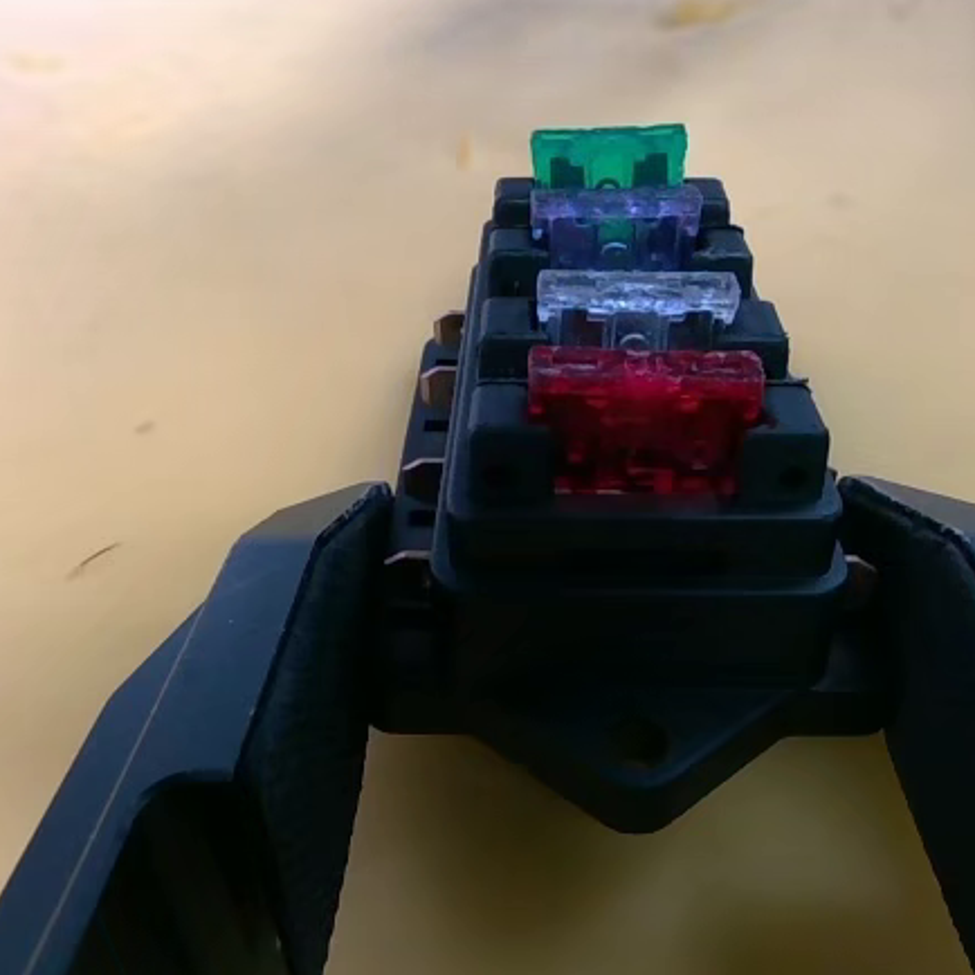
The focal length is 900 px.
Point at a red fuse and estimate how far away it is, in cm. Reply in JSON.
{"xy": [641, 418], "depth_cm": 7.6}
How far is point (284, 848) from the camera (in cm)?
6.1
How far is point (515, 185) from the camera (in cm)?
12.9
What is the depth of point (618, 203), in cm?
11.1
